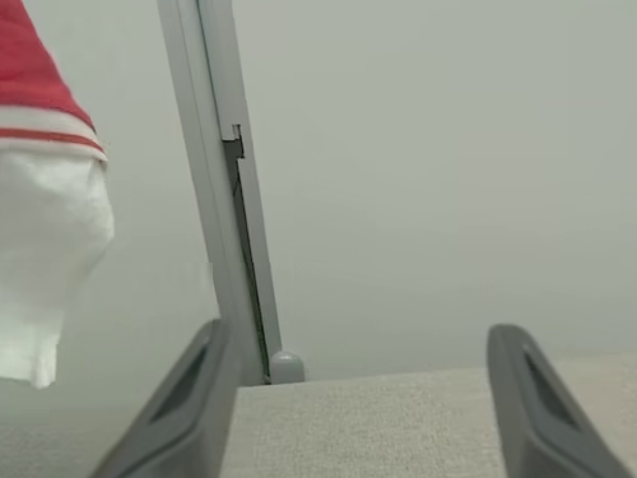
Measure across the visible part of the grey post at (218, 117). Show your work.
Real size ~ 6.6 cm
Endpoints: (182, 124), (248, 112)
Size in the image = sqrt((248 - 182)**2 + (124 - 112)**2) = 67 px
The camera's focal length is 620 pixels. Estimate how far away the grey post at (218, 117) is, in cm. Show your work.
Distance = focal length * real size / size in the image = 620 * 6.6 / 67 = 61.1 cm
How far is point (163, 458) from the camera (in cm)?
7.7
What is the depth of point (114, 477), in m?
0.07
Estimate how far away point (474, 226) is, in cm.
65.4
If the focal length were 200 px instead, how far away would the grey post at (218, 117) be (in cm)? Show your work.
Distance = focal length * real size / size in the image = 200 * 6.6 / 67 = 19.7 cm
